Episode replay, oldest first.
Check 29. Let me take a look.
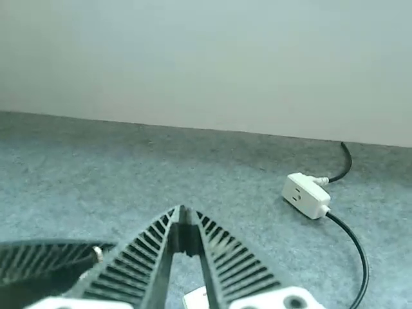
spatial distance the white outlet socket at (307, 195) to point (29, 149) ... 371 millimetres
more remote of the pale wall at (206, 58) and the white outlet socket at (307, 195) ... the pale wall
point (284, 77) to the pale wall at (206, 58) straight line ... 122 millimetres
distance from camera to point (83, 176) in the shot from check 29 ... 352 millimetres
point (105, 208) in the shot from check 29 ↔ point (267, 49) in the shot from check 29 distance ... 301 millimetres
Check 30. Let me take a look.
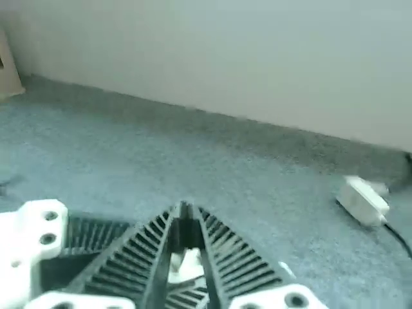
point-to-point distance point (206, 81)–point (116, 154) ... 243 millimetres
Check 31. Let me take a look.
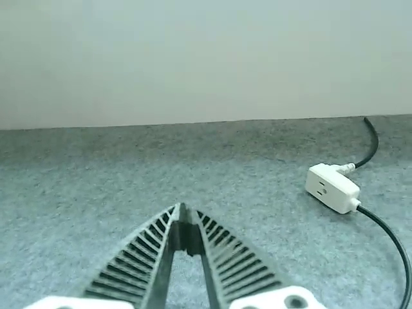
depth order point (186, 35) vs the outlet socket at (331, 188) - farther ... point (186, 35)
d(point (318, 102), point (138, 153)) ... 335 millimetres
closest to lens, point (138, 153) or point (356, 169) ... point (356, 169)
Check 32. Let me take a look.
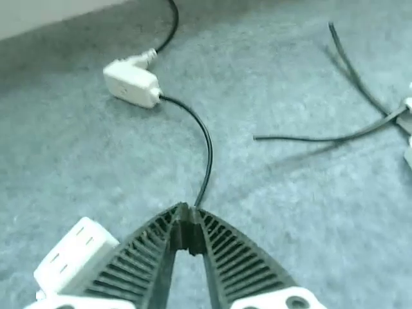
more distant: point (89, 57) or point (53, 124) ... point (89, 57)
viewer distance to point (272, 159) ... 244 millimetres
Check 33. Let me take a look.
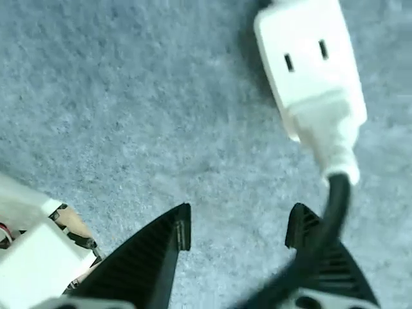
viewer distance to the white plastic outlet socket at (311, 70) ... 128 millimetres
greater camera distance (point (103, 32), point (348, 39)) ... point (103, 32)
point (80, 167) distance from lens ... 194 millimetres
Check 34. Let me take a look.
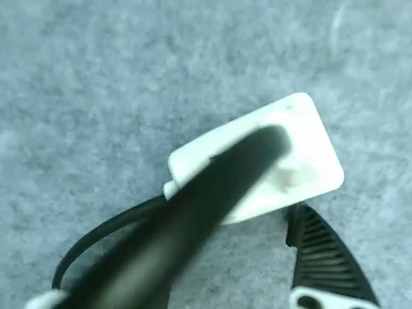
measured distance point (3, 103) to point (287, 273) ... 140 millimetres
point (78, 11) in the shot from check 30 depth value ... 607 millimetres
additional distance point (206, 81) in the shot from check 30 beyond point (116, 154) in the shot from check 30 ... 130 millimetres
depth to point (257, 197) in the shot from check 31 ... 370 millimetres
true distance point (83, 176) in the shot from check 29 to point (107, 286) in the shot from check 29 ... 305 millimetres
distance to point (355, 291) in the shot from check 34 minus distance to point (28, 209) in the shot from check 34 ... -47 millimetres
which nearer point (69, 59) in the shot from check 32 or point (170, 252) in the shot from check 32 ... point (170, 252) in the shot from check 32
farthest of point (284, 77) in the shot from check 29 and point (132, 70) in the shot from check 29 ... point (132, 70) in the shot from check 29
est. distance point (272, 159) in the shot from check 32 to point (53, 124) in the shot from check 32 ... 225 millimetres
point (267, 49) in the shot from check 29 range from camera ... 415 millimetres
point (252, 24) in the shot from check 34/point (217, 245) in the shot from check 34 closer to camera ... point (252, 24) in the shot from check 34
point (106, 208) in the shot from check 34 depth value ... 127 millimetres
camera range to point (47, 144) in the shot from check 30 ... 475 millimetres
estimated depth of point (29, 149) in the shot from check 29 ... 404 millimetres
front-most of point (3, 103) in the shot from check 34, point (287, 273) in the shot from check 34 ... point (3, 103) in the shot from check 34
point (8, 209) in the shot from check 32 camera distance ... 249 millimetres
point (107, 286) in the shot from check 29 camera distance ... 77 millimetres
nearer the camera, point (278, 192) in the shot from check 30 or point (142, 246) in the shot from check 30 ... point (142, 246) in the shot from check 30
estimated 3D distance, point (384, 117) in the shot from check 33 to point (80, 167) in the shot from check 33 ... 181 millimetres
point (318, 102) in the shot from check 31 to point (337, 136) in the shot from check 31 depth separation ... 73 millimetres
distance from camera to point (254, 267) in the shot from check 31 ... 88 millimetres
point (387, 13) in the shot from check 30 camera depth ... 433 millimetres
